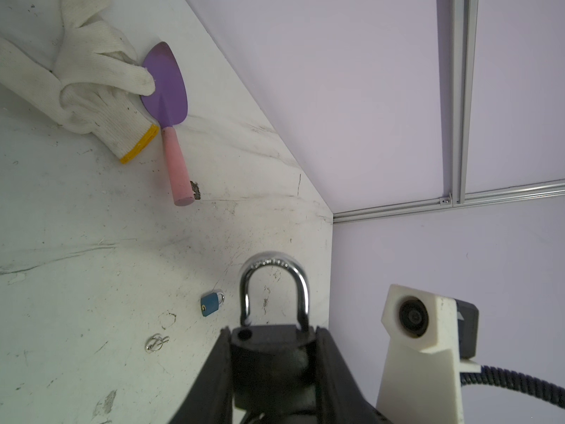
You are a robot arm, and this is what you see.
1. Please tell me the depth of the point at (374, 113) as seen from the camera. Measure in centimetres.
About 55.5 centimetres from the camera.
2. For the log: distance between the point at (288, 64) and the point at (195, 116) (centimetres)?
Looks like 23.4 centimetres.
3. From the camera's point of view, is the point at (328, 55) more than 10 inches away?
Yes
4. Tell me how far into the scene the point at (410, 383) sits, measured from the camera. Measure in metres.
Its depth is about 0.144 metres.
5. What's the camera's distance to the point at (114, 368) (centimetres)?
The depth is 24.3 centimetres.
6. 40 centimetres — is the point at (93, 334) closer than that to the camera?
Yes
